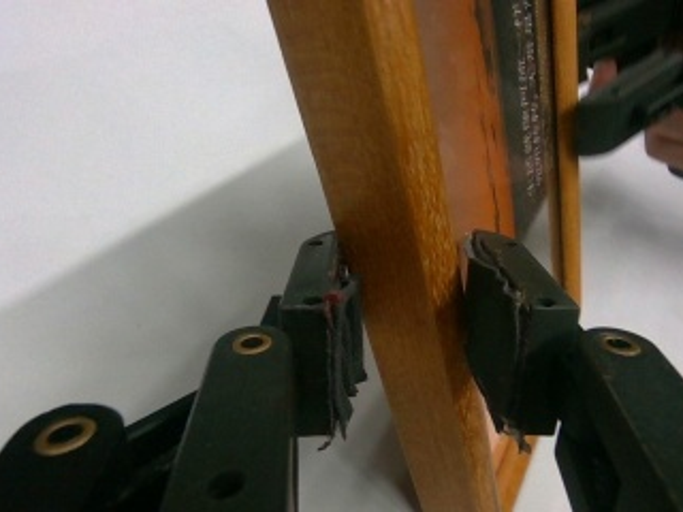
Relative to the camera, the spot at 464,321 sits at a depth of 96 millimeters.
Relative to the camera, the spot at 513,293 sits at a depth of 79 millimeters.
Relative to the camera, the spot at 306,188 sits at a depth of 236 millimeters.
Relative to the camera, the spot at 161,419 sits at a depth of 68 millimeters.
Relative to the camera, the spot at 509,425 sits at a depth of 81 millimeters.
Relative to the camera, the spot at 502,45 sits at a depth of 124 millimeters.
